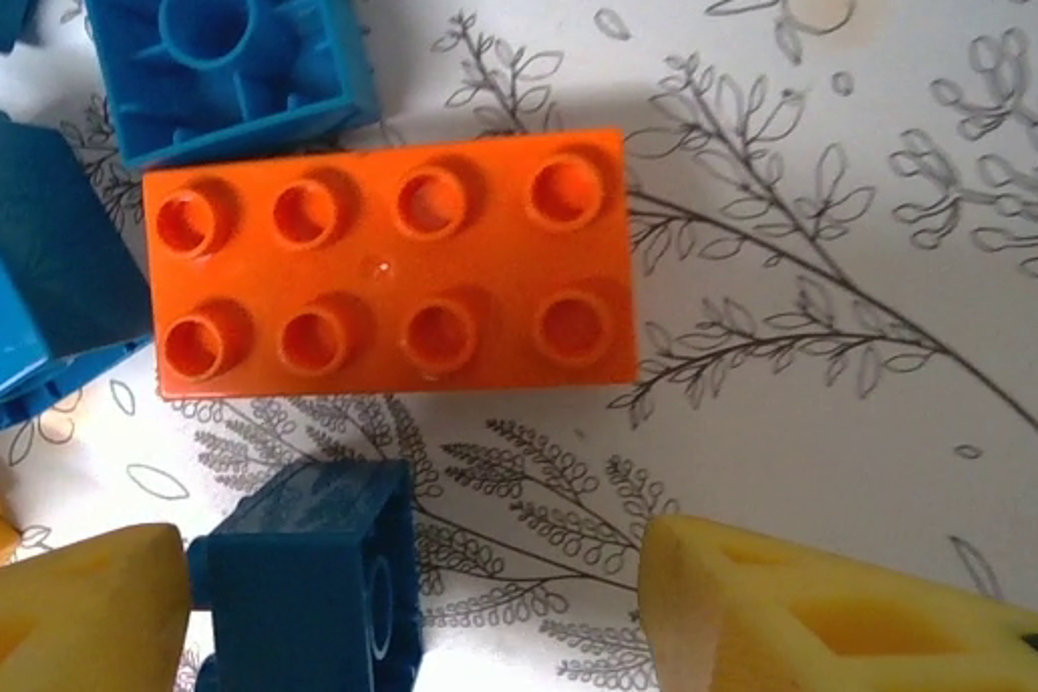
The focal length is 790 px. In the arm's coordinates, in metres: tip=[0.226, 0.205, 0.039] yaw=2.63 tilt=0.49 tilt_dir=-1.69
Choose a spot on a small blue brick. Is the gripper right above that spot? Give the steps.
Small blue brick: at (302, 590)
Spot straight below the gripper: (446, 492)
Gap right in the image ≈ -0.012 m
Gap up in the image ≈ -0.002 m
Image right, in the arm's axes = (cos(yaw), sin(yaw)) = (cos(2.63), sin(2.63)) = (-0.872, 0.490)
Image up, in the arm's axes = (-sin(yaw), cos(yaw)) = (-0.490, -0.872)
Move = gap right × image right + gap up × image up = -0.012 × (-0.872, 0.490) + (-0.002) × (-0.490, -0.872) = (0.011, -0.004) m
Goal = tip + move = (0.226, 0.205) + (0.011, -0.004) = (0.237, 0.201) m
Length of the move = √(0.011² + (-0.004)²) = 0.012 m
Lined up (within 0.02 m)? 0.012 < 0.02, so yes
